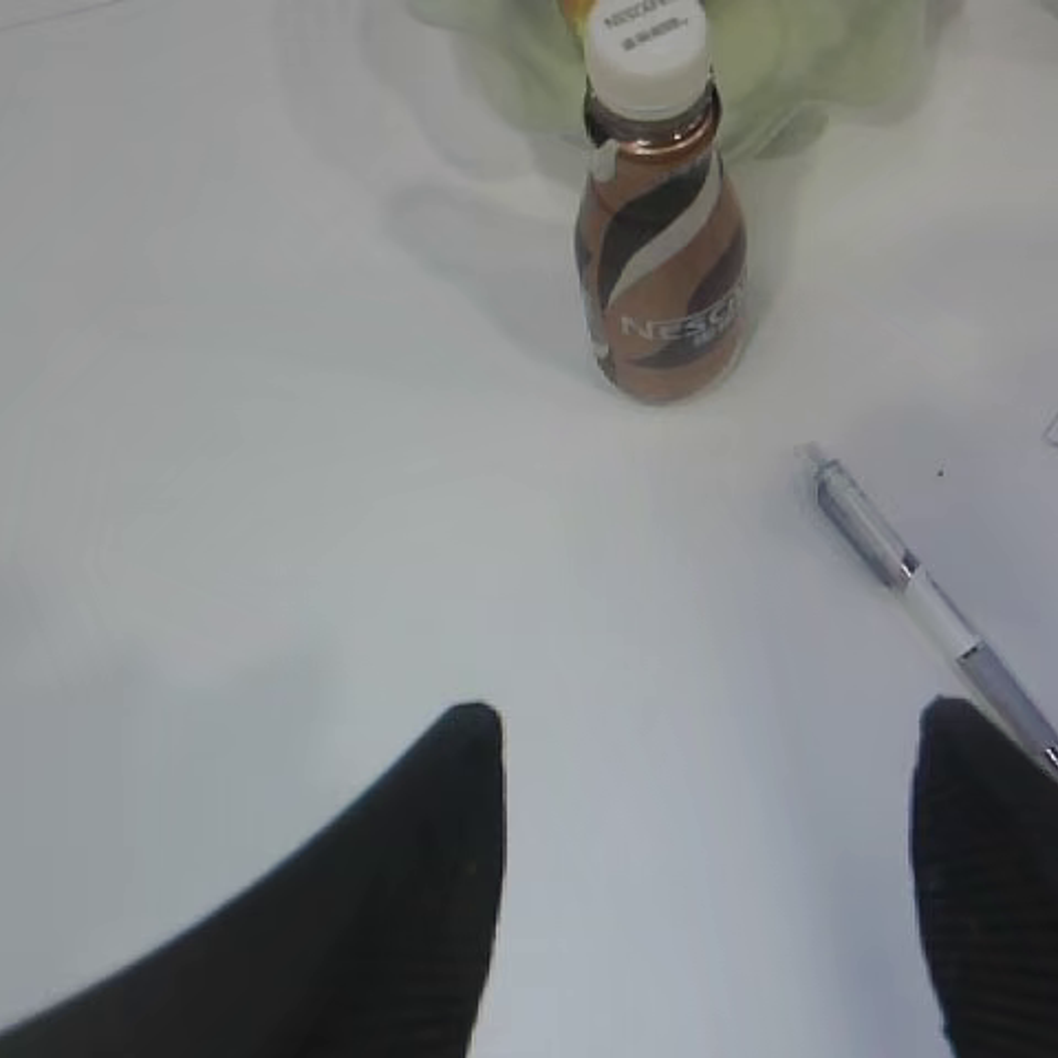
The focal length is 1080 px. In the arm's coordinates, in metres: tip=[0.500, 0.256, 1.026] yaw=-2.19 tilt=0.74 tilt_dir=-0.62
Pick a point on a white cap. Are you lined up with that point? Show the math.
White cap: pixel (646, 45)
Going straight down, the gripper lands at: (693, 870)
Gap right in the picture ≈ -0.015 m
Gap up in the picture ≈ 0.187 m
Picture right, in the arm's axes = (cos(yaw), sin(yaw)) = (cos(-2.19), sin(-2.19)) = (-0.580, -0.814)
Picture up, in the arm's axes = (-sin(yaw), cos(yaw)) = (0.814, -0.580)
Move = gap right * picture right + gap up * picture up = -0.015 * (-0.580, -0.814) + 0.187 * (0.814, -0.580) = (0.161, -0.096) m
New position = tip + move = (0.500, 0.256) + (0.161, -0.096) = (0.661, 0.160) m
Distance to move = sqrt(0.161^2 + (-0.096)^2) = 0.187 m
Lined up (within 0.02 m)? 0.187 >= 0.02, so no
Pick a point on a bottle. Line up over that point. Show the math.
Bottle: pixel (660, 232)
Going straight down, the gripper lands at: (693, 870)
Gap right in the picture ≈ -0.013 m
Gap up in the picture ≈ 0.174 m
Picture right, in the arm's axes = (cos(yaw), sin(yaw)) = (cos(-2.19), sin(-2.19)) = (-0.580, -0.814)
Picture up, in the arm's axes = (-sin(yaw), cos(yaw)) = (0.814, -0.580)
Move = gap right * picture right + gap up * picture up = -0.013 * (-0.580, -0.814) + 0.174 * (0.814, -0.580) = (0.149, -0.090) m
New position = tip + move = (0.500, 0.256) + (0.149, -0.090) = (0.649, 0.166) m
Distance to move = sqrt(0.149^2 + (-0.090)^2) = 0.174 m
Already lined up (within 0.02 m)? 0.174 >= 0.02, so no
